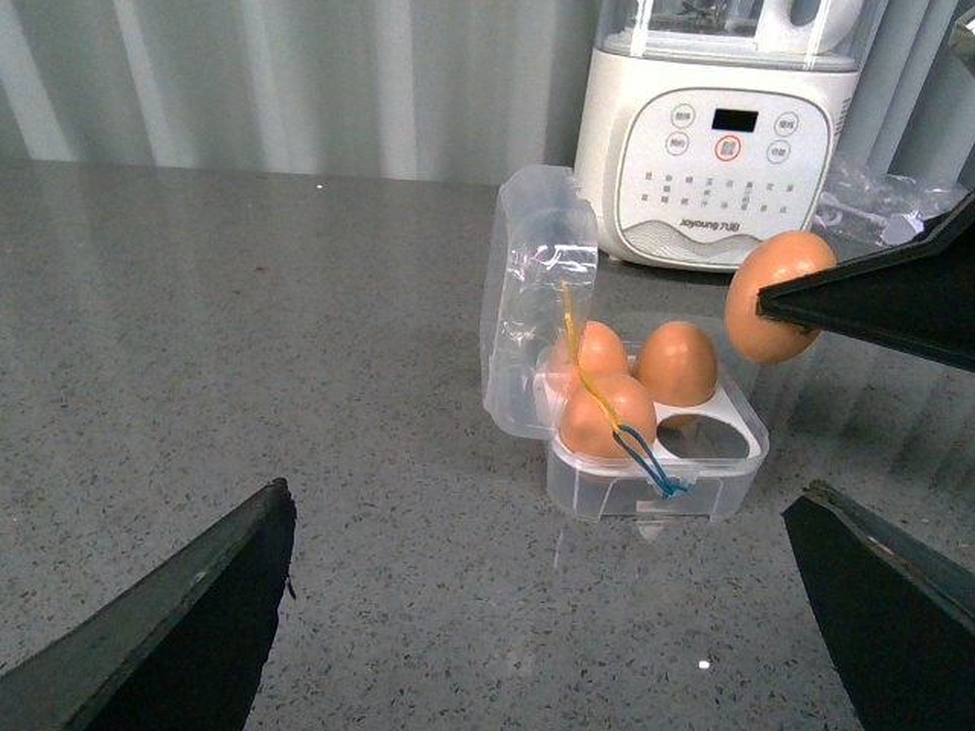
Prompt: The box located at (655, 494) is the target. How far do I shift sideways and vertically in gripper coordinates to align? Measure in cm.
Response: right by 6.7, down by 11.2

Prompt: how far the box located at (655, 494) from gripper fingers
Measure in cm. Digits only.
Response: 18.4

